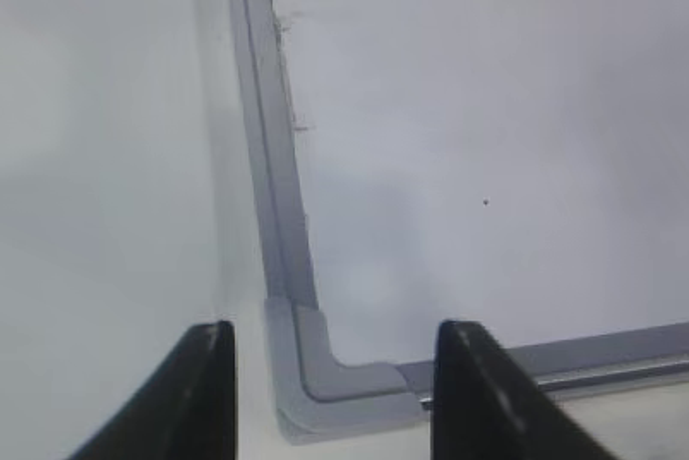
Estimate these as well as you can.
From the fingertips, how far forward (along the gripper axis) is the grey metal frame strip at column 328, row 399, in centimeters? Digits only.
13.9
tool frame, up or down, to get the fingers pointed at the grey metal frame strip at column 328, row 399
down
